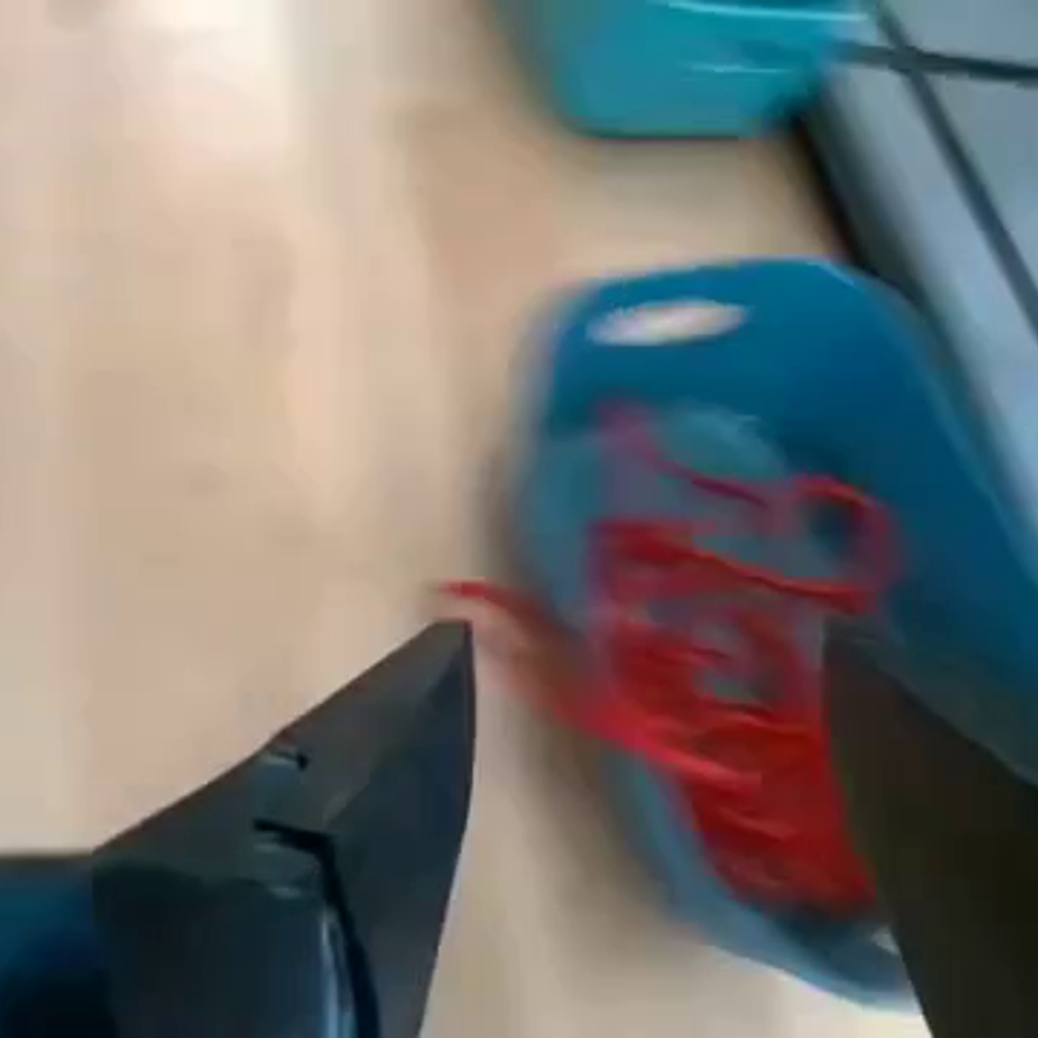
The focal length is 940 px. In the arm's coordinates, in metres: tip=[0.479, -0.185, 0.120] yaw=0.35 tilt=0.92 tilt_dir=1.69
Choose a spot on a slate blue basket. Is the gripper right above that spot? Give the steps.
Slate blue basket: pixel (788, 578)
Spot straight below the gripper: (440, 860)
Gap right in the image ≈ 0.090 m
Gap up in the image ≈ 0.076 m
Image right, in the arm's axes = (cos(yaw), sin(yaw)) = (cos(0.35), sin(0.35)) = (0.939, 0.343)
Image up, in the arm's axes = (-sin(yaw), cos(yaw)) = (-0.343, 0.939)
Move = gap right · image right + gap up · image up = 0.090 · (0.939, 0.343) + 0.076 · (-0.343, 0.939) = (0.058, 0.102) m
New position = tip + move = (0.479, -0.185) + (0.058, 0.102) = (0.537, -0.083) m
Distance to move = √(0.058² + 0.102²) = 0.117 m
Lined up (within 0.02 m)? 0.117 ≥ 0.02, so no
